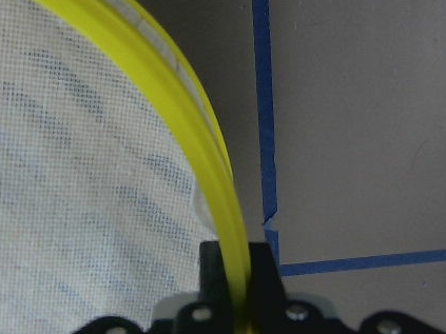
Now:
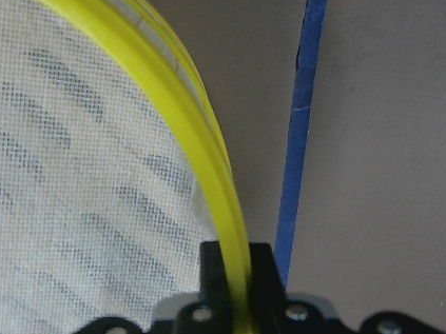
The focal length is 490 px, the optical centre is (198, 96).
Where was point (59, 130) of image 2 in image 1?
moved
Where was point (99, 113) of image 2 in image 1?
moved
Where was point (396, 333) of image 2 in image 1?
on the gripper
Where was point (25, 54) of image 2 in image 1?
moved
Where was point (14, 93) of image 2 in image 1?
moved
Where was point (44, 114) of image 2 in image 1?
moved
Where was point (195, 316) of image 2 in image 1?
on the gripper
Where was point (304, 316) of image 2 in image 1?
on the gripper
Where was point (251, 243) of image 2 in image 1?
on the gripper
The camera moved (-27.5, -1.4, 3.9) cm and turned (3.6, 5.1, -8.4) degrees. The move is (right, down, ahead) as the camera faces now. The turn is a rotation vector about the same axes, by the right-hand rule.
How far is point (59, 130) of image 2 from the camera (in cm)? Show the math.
Match in image 1: it moved, so can't triangulate
Depth ≈ 15.5 cm
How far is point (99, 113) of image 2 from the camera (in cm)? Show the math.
Match in image 1: it moved, so can't triangulate
Depth ≈ 15.2 cm
